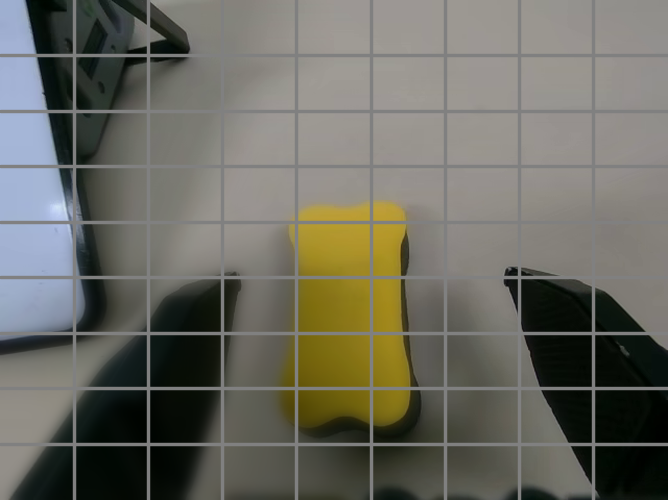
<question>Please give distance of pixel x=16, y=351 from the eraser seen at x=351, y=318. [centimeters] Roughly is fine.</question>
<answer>11 centimeters</answer>
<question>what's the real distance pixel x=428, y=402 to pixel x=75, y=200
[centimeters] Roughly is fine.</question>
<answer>12 centimeters</answer>
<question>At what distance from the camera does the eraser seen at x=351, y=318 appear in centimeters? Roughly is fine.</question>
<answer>11 centimeters</answer>
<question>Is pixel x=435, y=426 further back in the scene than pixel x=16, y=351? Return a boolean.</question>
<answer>false</answer>
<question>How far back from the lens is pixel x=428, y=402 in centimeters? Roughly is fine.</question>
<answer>11 centimeters</answer>
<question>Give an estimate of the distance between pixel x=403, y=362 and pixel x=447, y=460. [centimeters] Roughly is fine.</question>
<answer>3 centimeters</answer>
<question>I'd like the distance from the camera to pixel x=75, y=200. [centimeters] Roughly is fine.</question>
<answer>13 centimeters</answer>
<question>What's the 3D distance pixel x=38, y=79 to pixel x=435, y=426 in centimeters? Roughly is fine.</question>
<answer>16 centimeters</answer>
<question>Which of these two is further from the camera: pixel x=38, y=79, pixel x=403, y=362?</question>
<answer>pixel x=38, y=79</answer>
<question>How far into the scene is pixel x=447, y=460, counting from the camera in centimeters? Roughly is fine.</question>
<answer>10 centimeters</answer>
